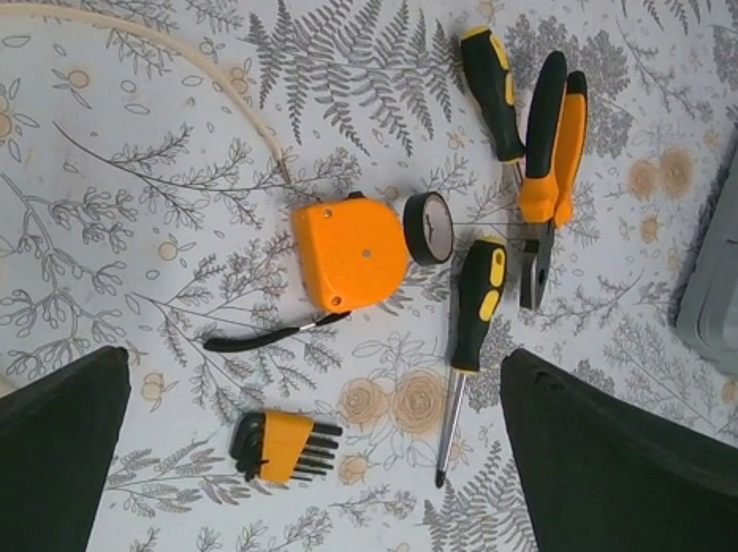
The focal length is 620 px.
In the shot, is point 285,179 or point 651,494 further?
point 285,179

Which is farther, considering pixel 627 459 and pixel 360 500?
pixel 360 500

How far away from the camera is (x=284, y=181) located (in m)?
0.329

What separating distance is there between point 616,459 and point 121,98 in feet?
0.889

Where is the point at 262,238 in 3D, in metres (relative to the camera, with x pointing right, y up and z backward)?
(-0.057, 0.020, -0.323)

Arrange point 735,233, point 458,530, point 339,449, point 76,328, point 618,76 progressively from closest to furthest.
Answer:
point 76,328 < point 339,449 < point 458,530 < point 618,76 < point 735,233

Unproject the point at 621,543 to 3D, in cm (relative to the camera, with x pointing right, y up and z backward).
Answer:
(3.7, -3.9, -9.2)

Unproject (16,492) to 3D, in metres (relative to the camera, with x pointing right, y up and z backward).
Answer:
(-0.055, -0.034, -0.091)

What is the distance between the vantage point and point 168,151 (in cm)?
29.7

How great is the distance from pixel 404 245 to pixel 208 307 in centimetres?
11.2

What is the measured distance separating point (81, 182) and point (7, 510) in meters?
0.220

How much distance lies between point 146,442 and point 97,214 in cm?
11.3

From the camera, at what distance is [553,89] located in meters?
0.385

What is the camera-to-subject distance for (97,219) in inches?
11.06

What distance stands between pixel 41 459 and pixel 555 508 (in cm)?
9.3

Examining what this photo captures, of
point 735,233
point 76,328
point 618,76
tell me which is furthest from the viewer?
point 735,233

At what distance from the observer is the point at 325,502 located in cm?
34.6

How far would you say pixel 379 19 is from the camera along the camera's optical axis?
0.357 m

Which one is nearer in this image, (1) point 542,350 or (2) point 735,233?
(1) point 542,350

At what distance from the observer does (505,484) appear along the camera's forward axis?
16.30 inches

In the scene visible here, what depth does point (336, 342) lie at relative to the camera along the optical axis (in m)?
0.347

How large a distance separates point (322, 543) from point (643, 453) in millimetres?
296

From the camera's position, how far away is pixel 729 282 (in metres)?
0.485
